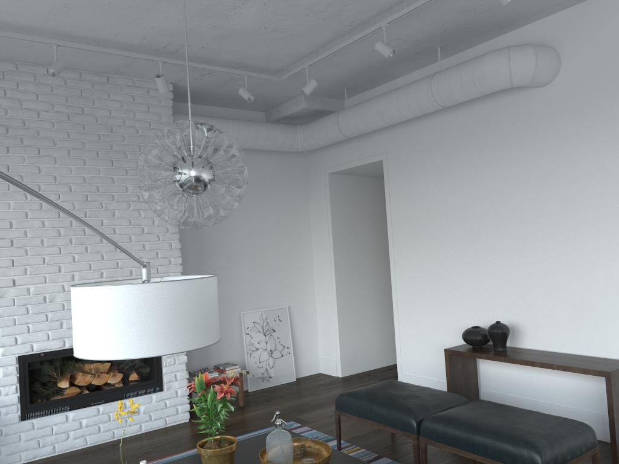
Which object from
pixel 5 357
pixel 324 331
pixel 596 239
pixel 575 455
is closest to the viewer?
pixel 575 455

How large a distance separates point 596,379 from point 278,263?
3.58 meters

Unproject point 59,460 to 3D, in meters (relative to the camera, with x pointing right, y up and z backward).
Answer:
(-1.97, -1.81, -4.23)

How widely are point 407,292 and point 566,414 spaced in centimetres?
183

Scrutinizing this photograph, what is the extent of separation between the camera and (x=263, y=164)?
640 centimetres

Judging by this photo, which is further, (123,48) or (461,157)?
(461,157)

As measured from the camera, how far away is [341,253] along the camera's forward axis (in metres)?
6.50

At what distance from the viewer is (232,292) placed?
604cm

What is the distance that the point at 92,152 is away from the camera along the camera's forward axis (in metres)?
4.67

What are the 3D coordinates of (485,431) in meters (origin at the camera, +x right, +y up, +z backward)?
(0.99, -1.12, -3.01)

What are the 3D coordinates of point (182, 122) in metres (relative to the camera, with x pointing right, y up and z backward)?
(-0.62, 0.54, -2.63)

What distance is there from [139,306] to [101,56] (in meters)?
3.59

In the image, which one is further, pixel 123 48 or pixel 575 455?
pixel 123 48

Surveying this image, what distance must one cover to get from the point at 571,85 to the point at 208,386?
339cm

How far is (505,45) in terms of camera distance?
14.7 ft

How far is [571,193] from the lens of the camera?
4.06 meters

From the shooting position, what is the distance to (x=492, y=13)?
13.3ft

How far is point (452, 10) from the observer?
395 centimetres

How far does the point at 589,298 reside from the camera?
3975mm

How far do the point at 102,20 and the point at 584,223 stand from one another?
3773mm

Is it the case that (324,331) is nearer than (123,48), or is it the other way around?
(123,48)

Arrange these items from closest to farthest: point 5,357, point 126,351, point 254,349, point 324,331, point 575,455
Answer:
point 126,351 → point 575,455 → point 5,357 → point 254,349 → point 324,331

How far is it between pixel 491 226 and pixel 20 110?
404 centimetres
